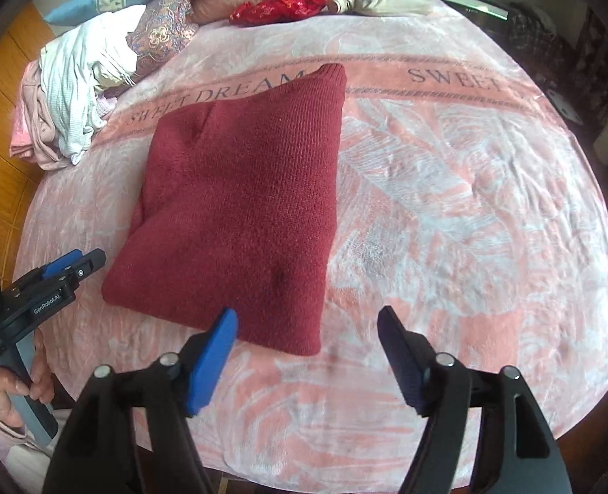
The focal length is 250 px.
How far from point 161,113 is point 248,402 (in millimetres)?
513

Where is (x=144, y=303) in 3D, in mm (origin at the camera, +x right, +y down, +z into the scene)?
(-152, 53, 197)

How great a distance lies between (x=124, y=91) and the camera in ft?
1.65

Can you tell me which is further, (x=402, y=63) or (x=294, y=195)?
(x=402, y=63)

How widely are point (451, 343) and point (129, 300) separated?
0.30 meters

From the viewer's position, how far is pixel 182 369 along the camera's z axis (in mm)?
68

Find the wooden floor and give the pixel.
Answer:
[5, 117]

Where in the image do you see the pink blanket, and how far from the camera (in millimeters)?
(448, 194), 226 millimeters

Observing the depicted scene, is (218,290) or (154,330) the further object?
(154,330)

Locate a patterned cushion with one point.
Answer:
[159,31]

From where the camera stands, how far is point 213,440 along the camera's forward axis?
0.18 m

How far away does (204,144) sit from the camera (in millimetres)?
232

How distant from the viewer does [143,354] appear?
0.23 m

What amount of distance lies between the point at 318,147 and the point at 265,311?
0.14 m

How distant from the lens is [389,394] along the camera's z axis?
6.91 inches

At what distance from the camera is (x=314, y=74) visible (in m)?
0.24

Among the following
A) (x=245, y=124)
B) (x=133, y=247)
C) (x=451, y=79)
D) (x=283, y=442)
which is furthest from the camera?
(x=451, y=79)

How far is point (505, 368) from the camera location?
2.35 inches

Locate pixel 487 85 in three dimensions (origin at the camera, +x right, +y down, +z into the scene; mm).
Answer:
(318, -284, 274)

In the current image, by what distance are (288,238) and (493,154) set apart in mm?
279

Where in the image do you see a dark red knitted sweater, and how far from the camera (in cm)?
(245, 201), 19.4 cm
